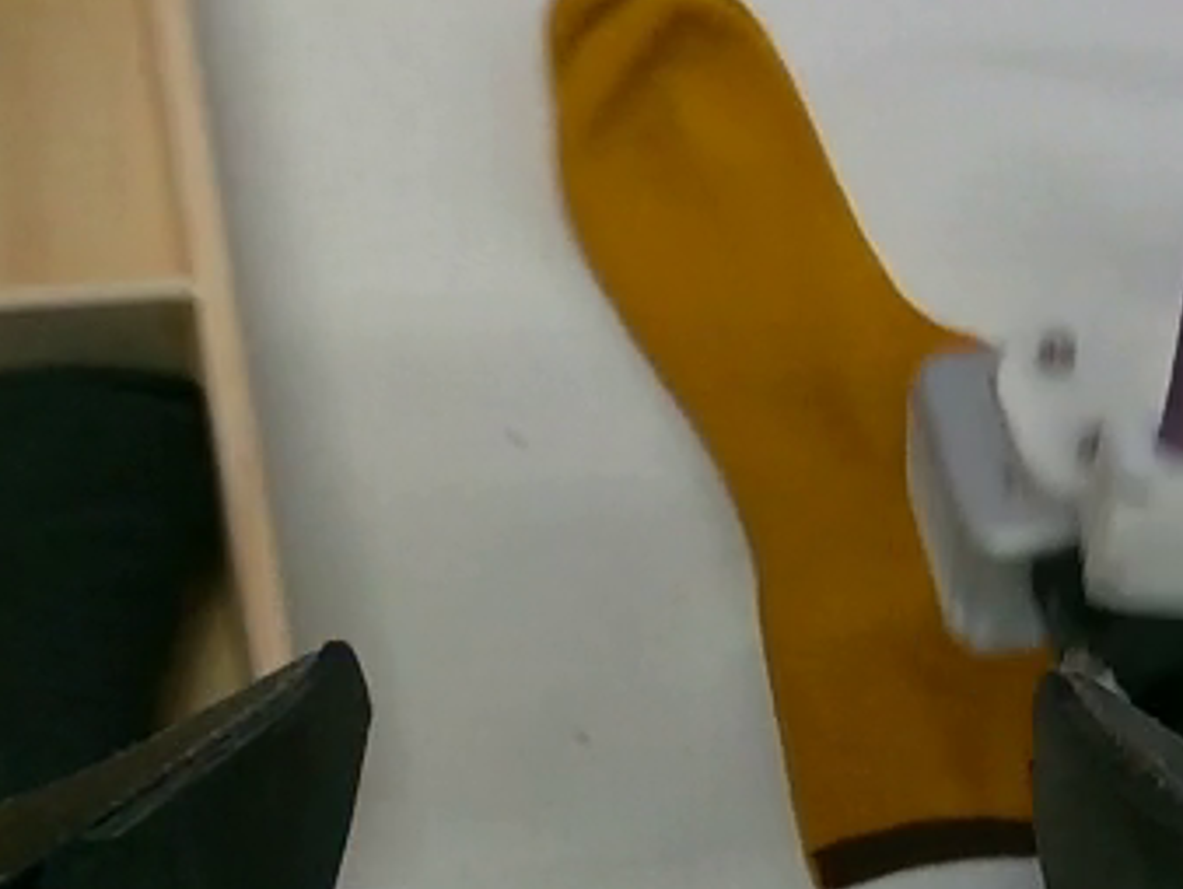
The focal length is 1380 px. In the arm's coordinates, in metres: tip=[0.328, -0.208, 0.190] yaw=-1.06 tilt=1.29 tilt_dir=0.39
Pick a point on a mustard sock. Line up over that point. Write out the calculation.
Mustard sock: at (733, 260)
Spot straight below the gripper: (407, 883)
Error right in the image ≈ 0.066 m
Error up in the image ≈ 0.167 m
Image right, in the arm's axes = (cos(yaw), sin(yaw)) = (cos(-1.06), sin(-1.06)) = (0.489, -0.872)
Image up, in the arm's axes = (-sin(yaw), cos(yaw)) = (0.872, 0.489)
Move = error right × image right + error up × image up = 0.066 × (0.489, -0.872) + 0.167 × (0.872, 0.489) = (0.178, 0.024) m
Goal = tip + move = (0.328, -0.208) + (0.178, 0.024) = (0.506, -0.184) m
Distance to move = √(0.178² + 0.024²) = 0.180 m
Lined up before moving (within 0.02 m)? 0.180 ≥ 0.02, so no
